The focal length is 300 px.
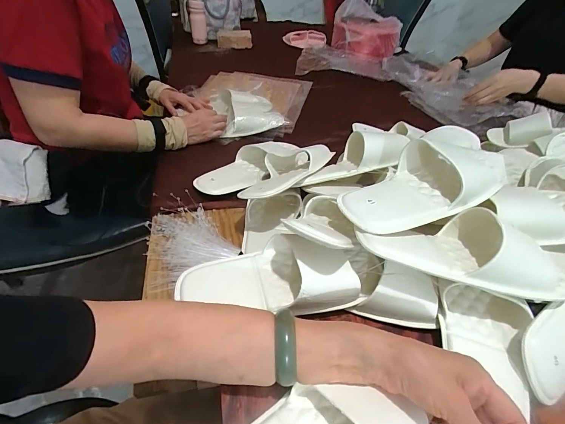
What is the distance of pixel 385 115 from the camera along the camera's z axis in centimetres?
107.3

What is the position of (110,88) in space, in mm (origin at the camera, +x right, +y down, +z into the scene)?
(-358, -256, 620)

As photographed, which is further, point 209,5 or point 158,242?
point 209,5

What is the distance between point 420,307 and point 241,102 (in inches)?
27.30

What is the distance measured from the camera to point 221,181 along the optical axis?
0.608 metres

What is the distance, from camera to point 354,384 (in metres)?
0.269

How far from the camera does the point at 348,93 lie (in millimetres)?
1120

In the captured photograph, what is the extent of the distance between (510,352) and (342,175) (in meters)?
0.322

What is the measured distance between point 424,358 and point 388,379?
0.036 m

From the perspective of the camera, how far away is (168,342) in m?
0.261

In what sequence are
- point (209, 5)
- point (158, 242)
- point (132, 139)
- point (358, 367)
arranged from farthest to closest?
point (209, 5) > point (132, 139) > point (158, 242) > point (358, 367)

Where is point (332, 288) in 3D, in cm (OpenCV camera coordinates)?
(5.6, 8.6, 33.5)

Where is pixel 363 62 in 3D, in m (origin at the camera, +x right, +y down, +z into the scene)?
(0.380, -0.698, 1.401)

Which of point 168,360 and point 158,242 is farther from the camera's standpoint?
point 158,242

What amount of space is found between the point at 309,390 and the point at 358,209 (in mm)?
202

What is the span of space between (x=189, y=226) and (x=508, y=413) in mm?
452

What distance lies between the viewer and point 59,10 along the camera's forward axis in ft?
1.600

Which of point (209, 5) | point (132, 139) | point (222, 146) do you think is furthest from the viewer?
point (209, 5)

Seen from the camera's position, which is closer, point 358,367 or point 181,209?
point 358,367

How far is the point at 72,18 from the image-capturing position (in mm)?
499

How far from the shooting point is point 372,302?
355mm

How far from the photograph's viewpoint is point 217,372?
0.269 metres

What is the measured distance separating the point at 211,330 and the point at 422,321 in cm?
24.7
